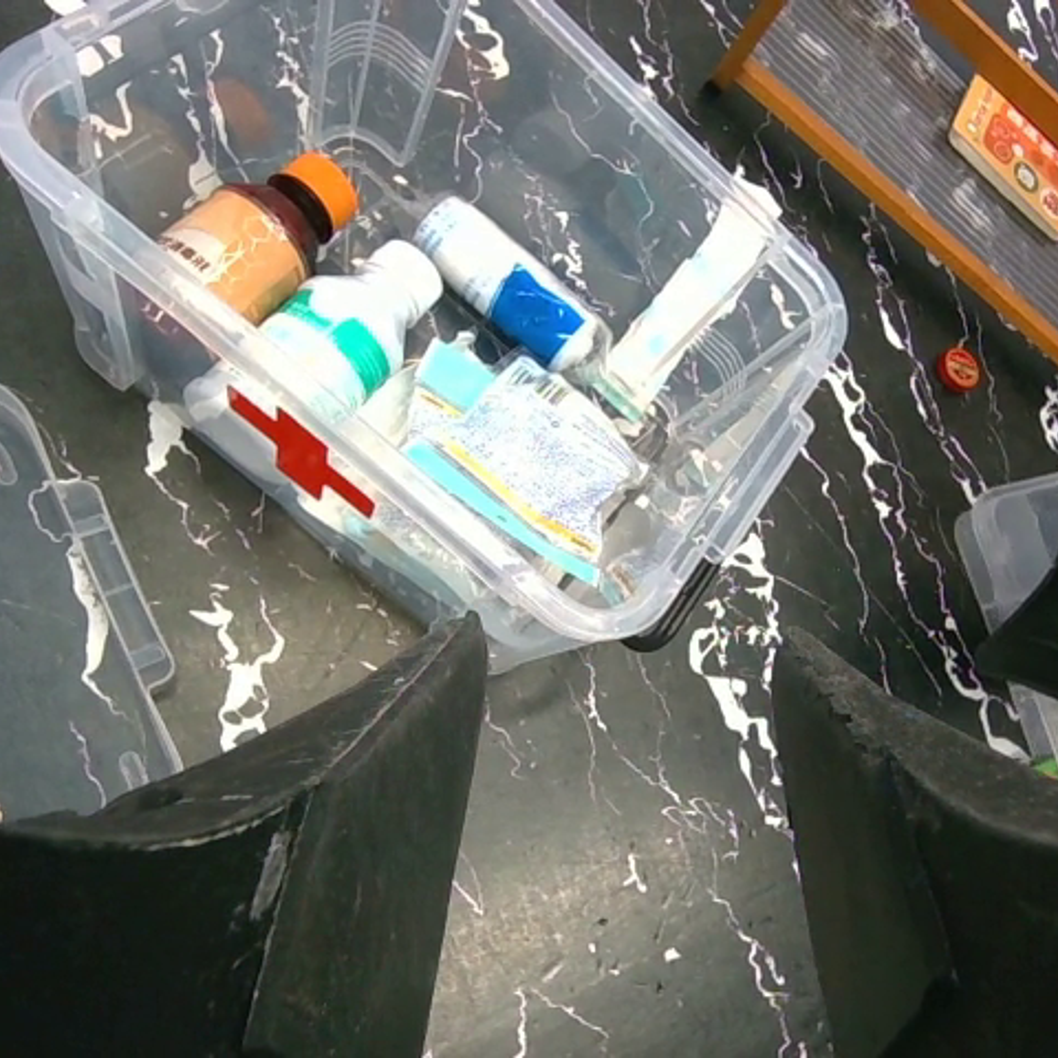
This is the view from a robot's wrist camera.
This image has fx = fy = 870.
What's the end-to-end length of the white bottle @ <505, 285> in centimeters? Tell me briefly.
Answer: Looks like 8.7 cm.
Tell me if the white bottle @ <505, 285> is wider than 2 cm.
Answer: Yes
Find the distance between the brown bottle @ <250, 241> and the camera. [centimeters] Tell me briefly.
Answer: Looks like 29.8 cm.
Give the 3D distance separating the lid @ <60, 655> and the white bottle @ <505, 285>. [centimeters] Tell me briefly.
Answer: approx 20.9 cm
